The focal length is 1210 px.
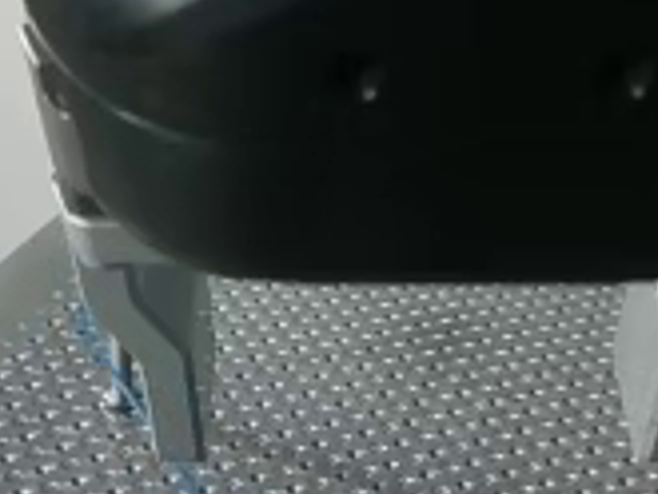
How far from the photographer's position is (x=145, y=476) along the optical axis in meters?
0.60

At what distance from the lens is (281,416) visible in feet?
2.14

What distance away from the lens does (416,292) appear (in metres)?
0.78

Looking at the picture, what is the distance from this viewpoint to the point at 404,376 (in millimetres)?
698

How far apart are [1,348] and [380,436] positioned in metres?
0.22

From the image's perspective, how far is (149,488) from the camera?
0.59m

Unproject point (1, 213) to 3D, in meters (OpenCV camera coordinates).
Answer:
(-0.487, -0.049, 1.821)

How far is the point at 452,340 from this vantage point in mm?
737

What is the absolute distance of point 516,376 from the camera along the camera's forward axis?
71.0 centimetres

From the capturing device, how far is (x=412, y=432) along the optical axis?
0.65 metres

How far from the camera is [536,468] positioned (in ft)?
2.09

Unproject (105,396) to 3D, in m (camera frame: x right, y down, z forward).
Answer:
(-0.121, 0.081, 0.654)

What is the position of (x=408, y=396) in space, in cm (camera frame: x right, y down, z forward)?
(4.5, 8.5, 68.2)

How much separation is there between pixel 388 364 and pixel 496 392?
65 mm

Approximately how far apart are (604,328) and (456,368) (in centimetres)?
11.6
